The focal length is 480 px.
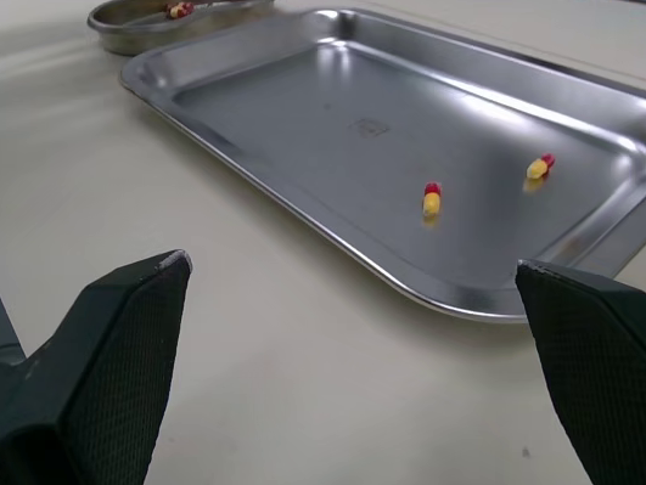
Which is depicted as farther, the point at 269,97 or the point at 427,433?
the point at 269,97

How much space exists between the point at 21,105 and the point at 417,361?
32.7 cm

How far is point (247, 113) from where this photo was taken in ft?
1.005

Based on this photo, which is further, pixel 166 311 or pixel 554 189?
pixel 554 189

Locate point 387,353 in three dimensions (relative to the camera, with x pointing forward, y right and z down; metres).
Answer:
(0.164, 0.022, 0.038)

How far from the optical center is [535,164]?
0.781 feet

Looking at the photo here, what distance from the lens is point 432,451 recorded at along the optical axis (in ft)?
0.452

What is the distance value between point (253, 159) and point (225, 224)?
35 millimetres

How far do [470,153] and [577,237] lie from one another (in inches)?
3.10

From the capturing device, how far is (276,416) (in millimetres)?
148

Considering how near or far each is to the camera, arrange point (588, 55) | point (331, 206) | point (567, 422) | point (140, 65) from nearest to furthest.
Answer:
point (567, 422), point (331, 206), point (140, 65), point (588, 55)

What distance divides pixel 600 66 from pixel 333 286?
0.994ft

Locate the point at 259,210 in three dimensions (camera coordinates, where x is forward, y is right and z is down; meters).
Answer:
(0.229, -0.030, -0.015)

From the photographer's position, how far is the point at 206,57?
34.4 centimetres

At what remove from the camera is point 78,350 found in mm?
62

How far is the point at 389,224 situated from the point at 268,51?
0.217m

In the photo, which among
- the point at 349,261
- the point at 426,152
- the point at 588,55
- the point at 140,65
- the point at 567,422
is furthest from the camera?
the point at 588,55

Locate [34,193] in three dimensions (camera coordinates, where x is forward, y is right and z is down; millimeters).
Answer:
(247, -151, -26)

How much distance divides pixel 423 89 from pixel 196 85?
16.1 cm

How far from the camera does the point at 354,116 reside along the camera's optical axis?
0.301 metres

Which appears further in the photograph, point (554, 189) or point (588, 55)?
point (588, 55)

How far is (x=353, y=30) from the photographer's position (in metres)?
0.392

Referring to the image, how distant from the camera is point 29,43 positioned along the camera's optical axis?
43.1 cm
